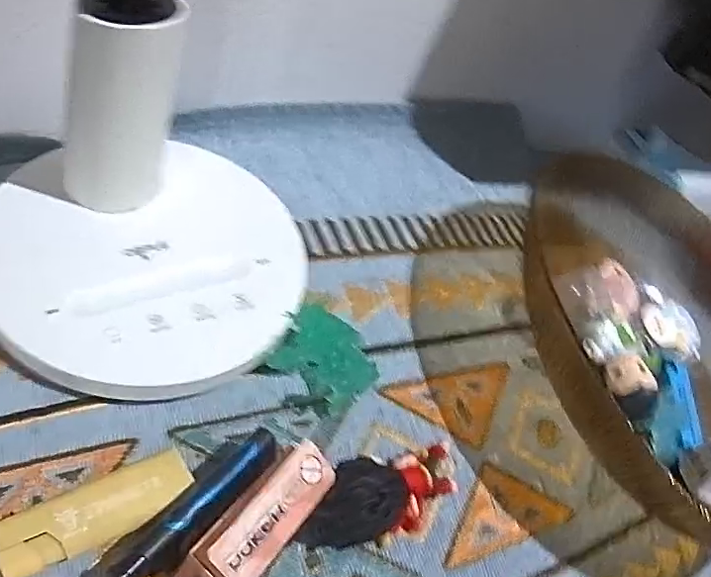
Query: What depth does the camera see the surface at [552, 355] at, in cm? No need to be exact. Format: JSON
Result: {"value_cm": 28}
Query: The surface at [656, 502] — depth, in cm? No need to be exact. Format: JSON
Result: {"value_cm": 24}
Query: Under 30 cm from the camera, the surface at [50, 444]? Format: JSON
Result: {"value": true}
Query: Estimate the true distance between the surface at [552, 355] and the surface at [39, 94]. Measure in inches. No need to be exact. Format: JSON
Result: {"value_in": 11}
